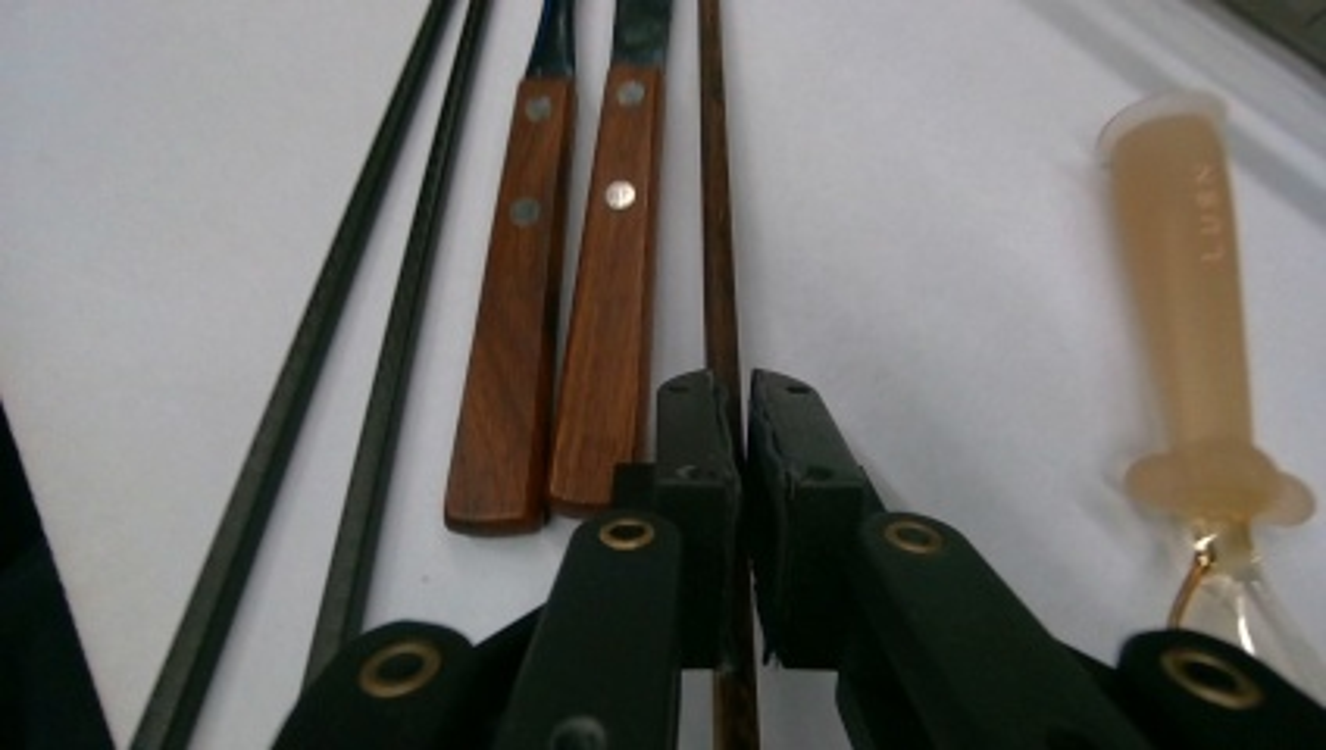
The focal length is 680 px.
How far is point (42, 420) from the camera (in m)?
0.128
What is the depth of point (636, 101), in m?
0.142
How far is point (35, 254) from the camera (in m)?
0.145
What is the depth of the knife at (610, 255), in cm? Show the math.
Real size ≈ 1.3 cm
Edges: (583, 252), (651, 262)
Apparent size = √((651 - 583)² + (262 - 252)²) = 69 px
Depth = focal length · real size / apparent size = 680 · 1.3 / 69 = 12.8 cm
